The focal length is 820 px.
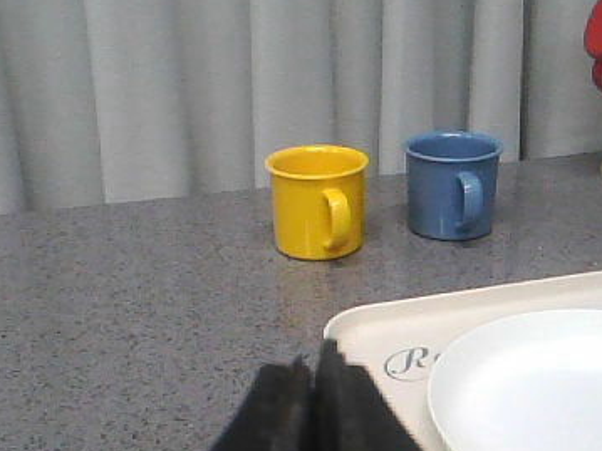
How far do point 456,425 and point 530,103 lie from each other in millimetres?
496

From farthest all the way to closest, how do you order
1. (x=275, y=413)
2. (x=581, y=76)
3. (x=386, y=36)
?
1. (x=581, y=76)
2. (x=386, y=36)
3. (x=275, y=413)

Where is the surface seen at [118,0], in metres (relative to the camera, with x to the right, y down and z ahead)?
(-0.151, -0.186, 0.690)

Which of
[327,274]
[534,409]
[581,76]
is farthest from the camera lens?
[581,76]

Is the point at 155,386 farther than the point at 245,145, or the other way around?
the point at 245,145

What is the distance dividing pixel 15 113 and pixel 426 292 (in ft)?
1.293

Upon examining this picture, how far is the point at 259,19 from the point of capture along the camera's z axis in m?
0.726

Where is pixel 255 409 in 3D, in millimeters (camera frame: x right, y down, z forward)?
(-6, 24, 105)

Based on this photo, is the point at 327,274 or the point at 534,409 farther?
the point at 327,274

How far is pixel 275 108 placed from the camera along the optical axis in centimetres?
75.4

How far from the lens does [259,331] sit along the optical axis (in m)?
0.515

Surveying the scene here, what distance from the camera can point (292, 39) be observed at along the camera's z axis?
738 mm

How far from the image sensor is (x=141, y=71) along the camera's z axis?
28.26 inches

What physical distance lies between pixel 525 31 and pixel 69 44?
0.424m

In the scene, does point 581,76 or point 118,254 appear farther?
point 581,76

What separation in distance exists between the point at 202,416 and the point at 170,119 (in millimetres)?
369

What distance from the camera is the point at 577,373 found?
45.0cm

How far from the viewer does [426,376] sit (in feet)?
1.497

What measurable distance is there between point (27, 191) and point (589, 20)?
52.0cm

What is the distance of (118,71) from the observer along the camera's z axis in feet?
2.332

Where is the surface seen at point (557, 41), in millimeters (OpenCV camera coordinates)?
(250, -179, 802)

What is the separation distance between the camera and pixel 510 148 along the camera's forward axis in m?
0.819

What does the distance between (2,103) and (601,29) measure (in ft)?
1.676
